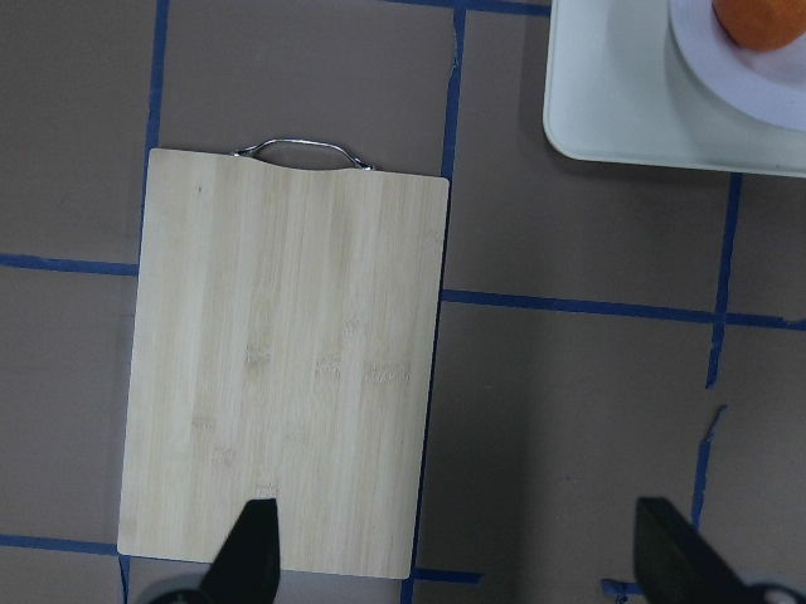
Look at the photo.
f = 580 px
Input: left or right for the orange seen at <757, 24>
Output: Right.
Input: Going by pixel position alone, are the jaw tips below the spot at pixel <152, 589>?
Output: Nope.
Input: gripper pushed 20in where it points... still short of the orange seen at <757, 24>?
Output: Nope.
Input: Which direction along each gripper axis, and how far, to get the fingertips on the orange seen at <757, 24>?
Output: Right: 9.6in; up: 9.1in; forward: 11.7in.
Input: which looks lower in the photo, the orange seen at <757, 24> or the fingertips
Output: The fingertips.
